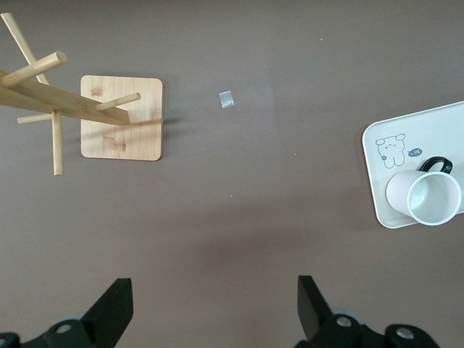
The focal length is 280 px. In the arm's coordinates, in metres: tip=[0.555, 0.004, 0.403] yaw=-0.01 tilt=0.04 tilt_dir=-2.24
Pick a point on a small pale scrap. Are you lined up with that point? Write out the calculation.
Small pale scrap: pixel (226, 100)
Going straight down, the gripper lands at: (234, 183)
Error right in the image ≈ -0.012 m
Error up in the image ≈ 0.165 m
Image right, in the arm's axes = (cos(yaw), sin(yaw)) = (cos(-0.01), sin(-0.01)) = (1.000, -0.010)
Image up, in the arm's axes = (-sin(yaw), cos(yaw)) = (0.010, 1.000)
Move = error right * image right + error up * image up = -0.012 * (1.000, -0.010) + 0.165 * (0.010, 1.000) = (-0.010, 0.165) m
New position = tip + move = (0.555, 0.004) + (-0.010, 0.165) = (0.545, 0.169) m
Distance to move = sqrt((-0.010)^2 + 0.165^2) = 0.165 m
Lined up (within 0.02 m)? 0.165 >= 0.02, so no
